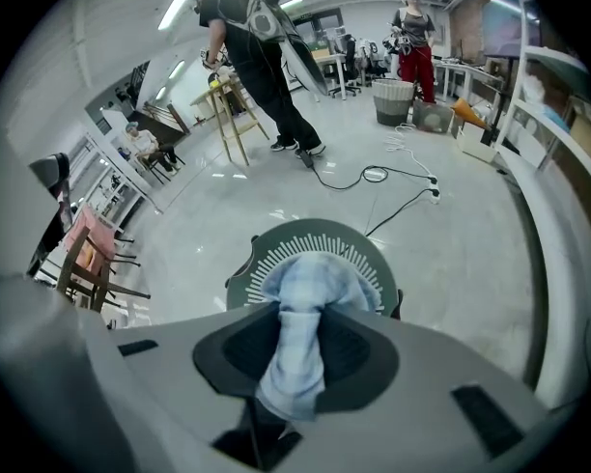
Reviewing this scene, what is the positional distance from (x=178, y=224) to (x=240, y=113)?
3.81 m

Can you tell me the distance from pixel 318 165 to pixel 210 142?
9.192 feet

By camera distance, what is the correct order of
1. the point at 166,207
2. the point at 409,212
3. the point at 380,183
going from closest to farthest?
the point at 409,212, the point at 380,183, the point at 166,207

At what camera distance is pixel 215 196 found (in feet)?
3.68

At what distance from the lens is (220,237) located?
84.3 centimetres

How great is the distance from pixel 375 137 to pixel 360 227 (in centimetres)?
94.9

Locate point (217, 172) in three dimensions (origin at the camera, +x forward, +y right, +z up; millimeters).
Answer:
(1386, -846, 692)

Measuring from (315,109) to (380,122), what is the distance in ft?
3.87

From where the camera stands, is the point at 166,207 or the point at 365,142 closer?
the point at 365,142

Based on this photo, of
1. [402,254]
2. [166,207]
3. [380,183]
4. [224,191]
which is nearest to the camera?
[402,254]

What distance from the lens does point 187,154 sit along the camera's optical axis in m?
2.57

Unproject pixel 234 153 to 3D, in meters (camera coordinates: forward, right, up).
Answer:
(1.555, -0.758, 1.023)

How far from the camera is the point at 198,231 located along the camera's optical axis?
0.95 m

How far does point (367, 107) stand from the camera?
4.664 ft

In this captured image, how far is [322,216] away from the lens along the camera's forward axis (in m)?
0.72

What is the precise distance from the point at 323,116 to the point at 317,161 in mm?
1134

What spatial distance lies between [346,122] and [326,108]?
2.552 feet

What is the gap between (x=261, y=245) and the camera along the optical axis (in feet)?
1.22

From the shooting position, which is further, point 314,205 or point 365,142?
point 365,142

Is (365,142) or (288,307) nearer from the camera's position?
(288,307)

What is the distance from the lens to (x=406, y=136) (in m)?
0.91

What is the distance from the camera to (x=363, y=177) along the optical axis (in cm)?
78.3

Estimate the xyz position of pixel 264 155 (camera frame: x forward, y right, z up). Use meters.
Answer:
(1.254, -0.301, 0.766)
